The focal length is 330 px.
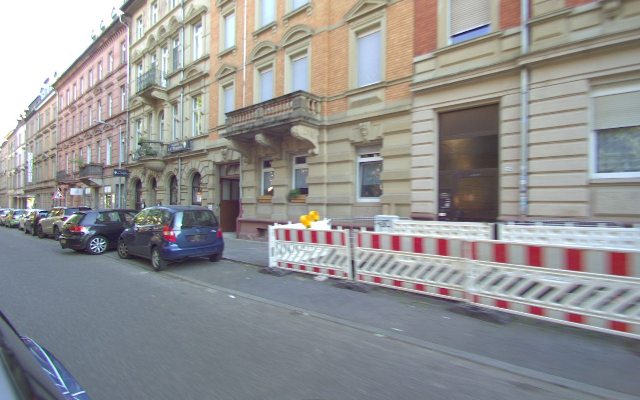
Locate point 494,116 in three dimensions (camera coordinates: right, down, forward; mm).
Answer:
(4516, -2015, 8356)

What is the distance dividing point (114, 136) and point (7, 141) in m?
61.7

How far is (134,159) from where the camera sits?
22250mm

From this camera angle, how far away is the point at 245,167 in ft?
47.0

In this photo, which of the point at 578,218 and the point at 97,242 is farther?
the point at 97,242

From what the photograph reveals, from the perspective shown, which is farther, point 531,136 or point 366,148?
point 366,148

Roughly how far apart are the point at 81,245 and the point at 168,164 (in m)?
9.77

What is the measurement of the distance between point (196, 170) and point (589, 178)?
16122 millimetres

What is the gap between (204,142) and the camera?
17.2m

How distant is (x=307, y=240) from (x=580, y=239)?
4825 millimetres

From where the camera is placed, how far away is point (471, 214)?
8.60 m

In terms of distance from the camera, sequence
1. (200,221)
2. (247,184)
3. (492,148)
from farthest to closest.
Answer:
(247,184), (200,221), (492,148)

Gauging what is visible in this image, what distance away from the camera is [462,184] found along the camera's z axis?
8.79m

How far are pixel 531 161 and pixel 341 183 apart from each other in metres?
5.40

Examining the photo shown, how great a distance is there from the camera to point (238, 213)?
1768 centimetres

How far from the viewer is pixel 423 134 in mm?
9304

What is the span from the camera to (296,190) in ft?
40.5

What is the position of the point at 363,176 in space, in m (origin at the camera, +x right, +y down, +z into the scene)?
(1.65, -0.75, 11.25)

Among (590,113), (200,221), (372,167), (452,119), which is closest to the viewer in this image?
(590,113)

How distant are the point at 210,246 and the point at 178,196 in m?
11.0

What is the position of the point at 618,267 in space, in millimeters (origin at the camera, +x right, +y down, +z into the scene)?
(3322, 730, 3637)

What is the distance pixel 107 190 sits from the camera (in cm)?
2676

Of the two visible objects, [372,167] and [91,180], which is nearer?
[372,167]
